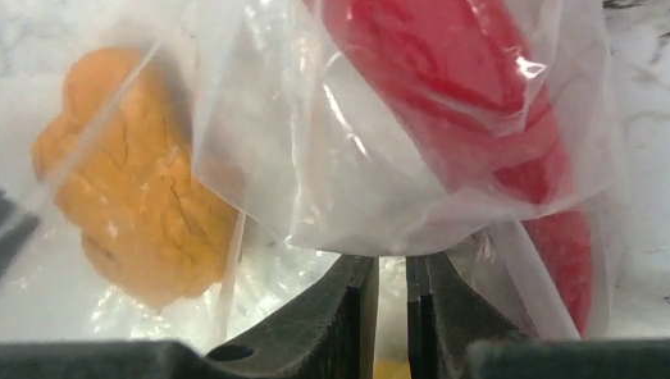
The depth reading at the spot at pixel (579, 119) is 10 cm.
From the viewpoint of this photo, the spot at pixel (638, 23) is 9 cm away.
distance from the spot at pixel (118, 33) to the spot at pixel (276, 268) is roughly 9 cm
